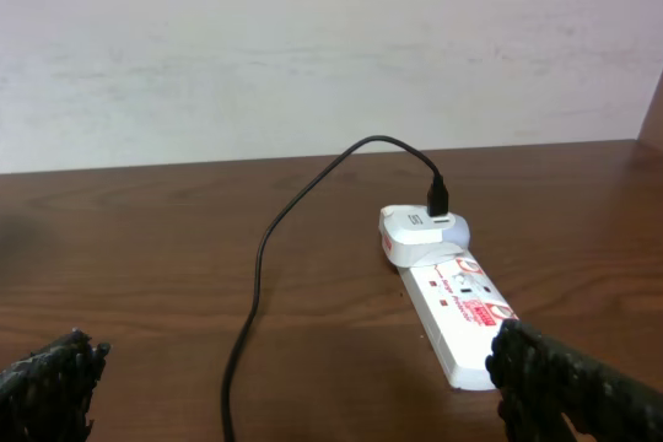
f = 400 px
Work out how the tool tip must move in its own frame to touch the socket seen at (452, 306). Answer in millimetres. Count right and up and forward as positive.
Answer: 125, -110, 170
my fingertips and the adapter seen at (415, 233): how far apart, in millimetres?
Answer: 260
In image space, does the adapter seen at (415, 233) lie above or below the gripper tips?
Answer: Above
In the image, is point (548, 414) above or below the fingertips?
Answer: Below
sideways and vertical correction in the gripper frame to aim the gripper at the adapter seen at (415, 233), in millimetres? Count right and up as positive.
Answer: 109, -77
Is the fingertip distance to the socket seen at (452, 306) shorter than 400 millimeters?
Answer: Yes
